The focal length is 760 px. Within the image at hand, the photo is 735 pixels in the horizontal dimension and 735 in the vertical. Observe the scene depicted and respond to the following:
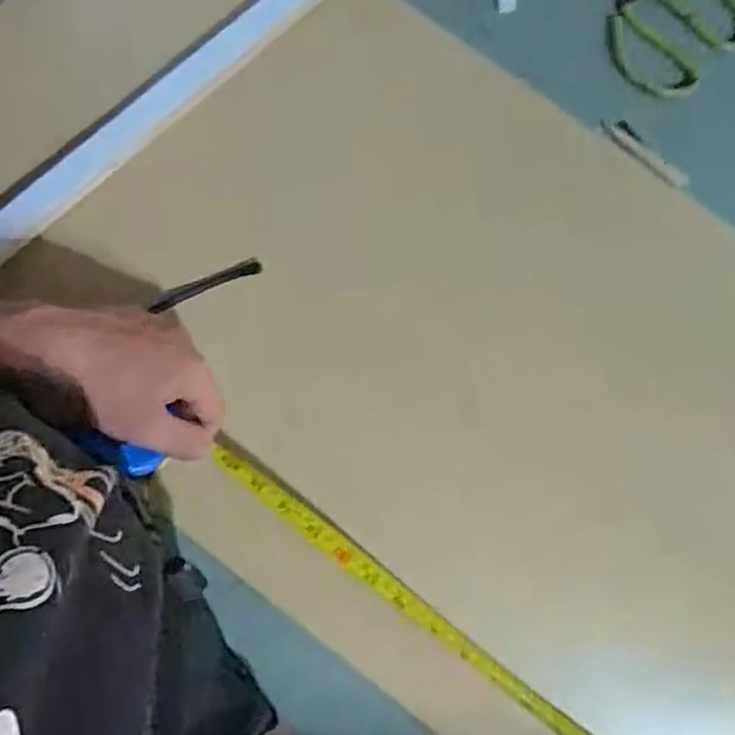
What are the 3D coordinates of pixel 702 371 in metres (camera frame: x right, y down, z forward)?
(0.270, 0.002, 0.632)

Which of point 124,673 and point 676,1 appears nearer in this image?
point 124,673

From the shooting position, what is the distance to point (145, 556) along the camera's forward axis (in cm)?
39.6

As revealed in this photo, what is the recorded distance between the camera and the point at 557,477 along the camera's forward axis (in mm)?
665

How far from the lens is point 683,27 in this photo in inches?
25.23

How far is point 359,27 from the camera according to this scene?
589mm

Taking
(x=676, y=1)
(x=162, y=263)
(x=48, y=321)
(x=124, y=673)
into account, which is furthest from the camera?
(x=676, y=1)

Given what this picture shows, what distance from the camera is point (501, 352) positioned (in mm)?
640

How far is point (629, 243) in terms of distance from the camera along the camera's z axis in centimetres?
59.0

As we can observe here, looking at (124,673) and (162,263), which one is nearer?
(124,673)

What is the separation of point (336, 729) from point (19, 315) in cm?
34.5

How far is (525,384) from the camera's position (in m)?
0.650

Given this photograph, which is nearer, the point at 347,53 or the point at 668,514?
the point at 347,53

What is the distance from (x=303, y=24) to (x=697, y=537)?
1.702 ft

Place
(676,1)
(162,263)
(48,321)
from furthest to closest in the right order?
(676,1)
(162,263)
(48,321)

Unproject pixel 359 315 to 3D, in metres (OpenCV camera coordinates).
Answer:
(-0.007, -0.043, 0.619)

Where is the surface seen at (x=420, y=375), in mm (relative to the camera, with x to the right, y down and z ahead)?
(44, 7, 647)

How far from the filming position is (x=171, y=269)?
58.0cm

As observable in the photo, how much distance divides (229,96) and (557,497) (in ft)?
1.400

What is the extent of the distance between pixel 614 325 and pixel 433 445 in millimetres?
179

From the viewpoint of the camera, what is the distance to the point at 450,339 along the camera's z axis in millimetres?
635

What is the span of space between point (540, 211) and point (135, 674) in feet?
1.415

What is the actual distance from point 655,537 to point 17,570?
0.521m
